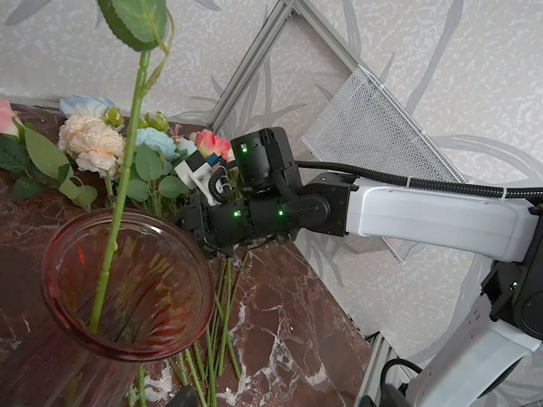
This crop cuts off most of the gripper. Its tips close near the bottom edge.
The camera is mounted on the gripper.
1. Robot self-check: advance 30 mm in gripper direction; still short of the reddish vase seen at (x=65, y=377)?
yes
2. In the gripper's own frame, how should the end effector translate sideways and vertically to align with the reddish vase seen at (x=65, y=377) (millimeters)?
left 150 mm / down 79 mm
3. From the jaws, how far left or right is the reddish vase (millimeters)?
left 150 mm
